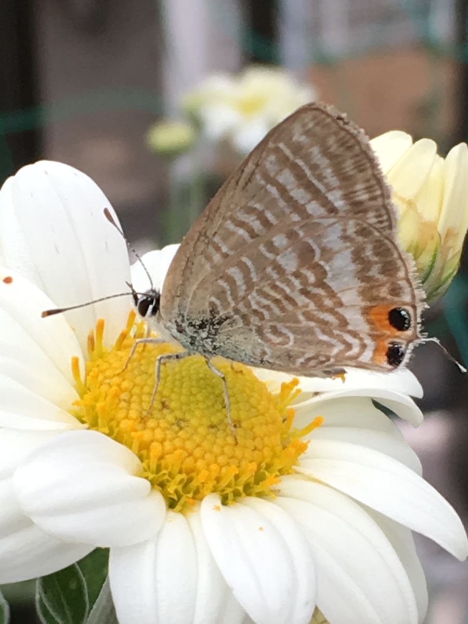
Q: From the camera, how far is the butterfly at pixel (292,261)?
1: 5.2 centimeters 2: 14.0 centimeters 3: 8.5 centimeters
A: 3
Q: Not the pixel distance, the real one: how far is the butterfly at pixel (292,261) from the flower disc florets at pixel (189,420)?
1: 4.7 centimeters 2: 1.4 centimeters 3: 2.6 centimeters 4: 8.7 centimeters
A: 2
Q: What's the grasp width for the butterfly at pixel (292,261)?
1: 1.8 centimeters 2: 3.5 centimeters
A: 1
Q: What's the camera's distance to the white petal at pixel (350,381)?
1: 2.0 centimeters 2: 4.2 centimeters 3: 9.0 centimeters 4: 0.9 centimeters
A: 3
